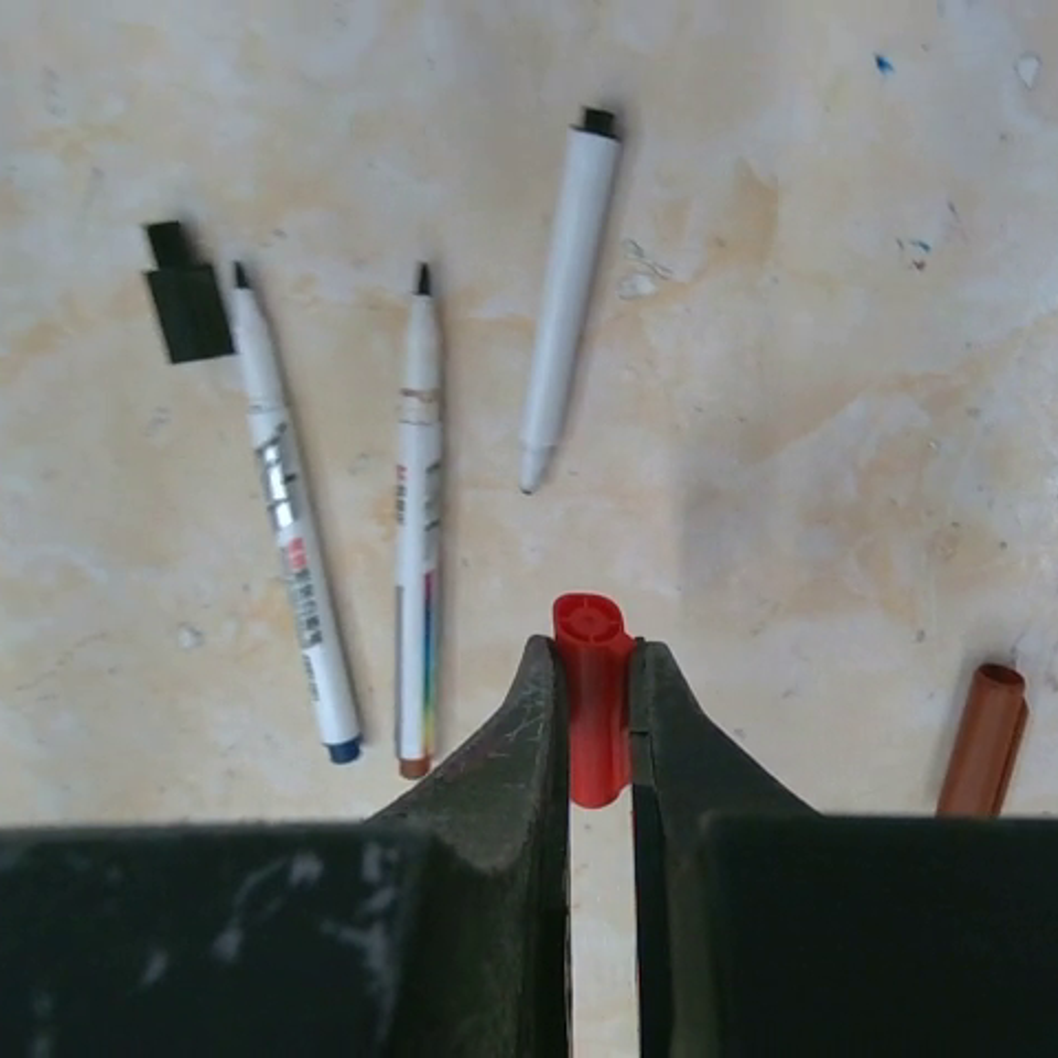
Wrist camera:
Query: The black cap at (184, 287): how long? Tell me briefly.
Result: Probably 1.3 in.
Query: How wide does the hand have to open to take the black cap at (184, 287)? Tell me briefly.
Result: Roughly 0.6 in.
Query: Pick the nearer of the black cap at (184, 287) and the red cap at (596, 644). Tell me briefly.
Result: Should be the red cap.
